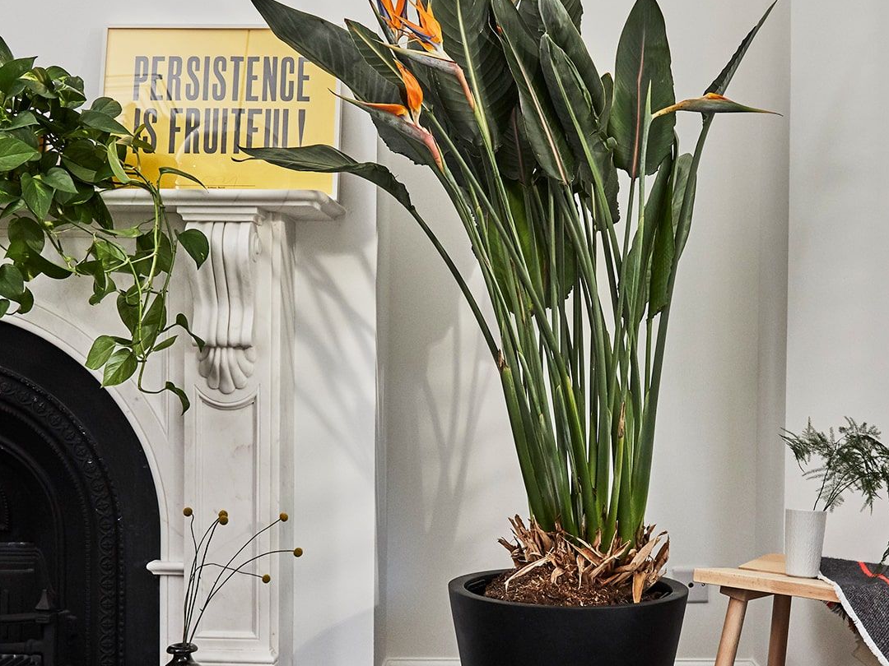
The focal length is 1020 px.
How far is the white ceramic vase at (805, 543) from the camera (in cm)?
177.1
